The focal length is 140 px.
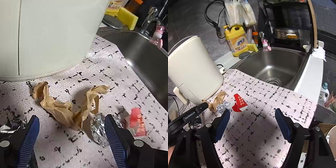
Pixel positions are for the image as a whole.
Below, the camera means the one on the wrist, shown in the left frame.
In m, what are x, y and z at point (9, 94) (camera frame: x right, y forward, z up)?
(-0.106, 0.174, -0.015)

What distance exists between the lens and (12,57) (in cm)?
14.1

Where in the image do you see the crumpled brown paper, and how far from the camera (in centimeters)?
(68, 104), 17.2 centimeters

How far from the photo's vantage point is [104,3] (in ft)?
0.518

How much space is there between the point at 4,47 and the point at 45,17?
0.056 m

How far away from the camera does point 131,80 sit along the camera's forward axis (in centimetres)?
28.0

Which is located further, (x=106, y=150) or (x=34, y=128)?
(x=106, y=150)

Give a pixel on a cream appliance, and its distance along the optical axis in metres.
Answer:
[35, 7], 0.106 metres

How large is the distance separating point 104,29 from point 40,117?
0.335 metres

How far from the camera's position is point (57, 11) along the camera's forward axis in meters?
0.121

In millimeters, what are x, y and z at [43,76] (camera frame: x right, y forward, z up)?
(-59, 196, 11)

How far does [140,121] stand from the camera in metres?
0.199

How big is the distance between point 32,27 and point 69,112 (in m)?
0.106

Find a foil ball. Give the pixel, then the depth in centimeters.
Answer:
(96,129), 16.2 centimeters

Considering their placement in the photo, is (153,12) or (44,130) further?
(153,12)

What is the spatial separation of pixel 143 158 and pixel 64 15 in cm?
14.2

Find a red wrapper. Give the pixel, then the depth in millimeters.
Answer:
[136,121], 199 millimeters

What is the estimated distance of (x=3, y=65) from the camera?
14.6 centimetres

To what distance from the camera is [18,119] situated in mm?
160

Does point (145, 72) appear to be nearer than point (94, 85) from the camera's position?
No

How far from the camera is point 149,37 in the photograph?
0.523m
